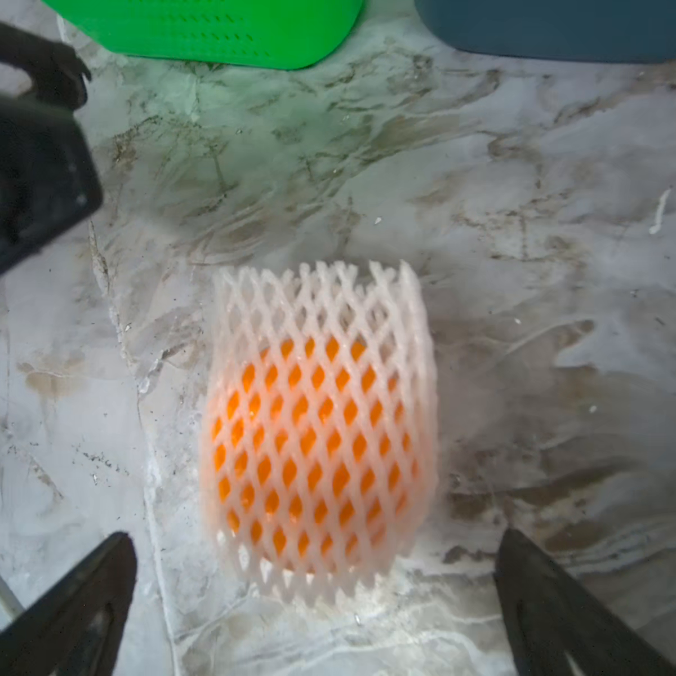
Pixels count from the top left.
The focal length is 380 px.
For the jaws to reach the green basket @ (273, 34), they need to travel 0.9 in left, 5.0 in up and 6.4 in forward.
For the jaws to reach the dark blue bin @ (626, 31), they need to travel 4.7 in right, 4.8 in up and 4.7 in forward.
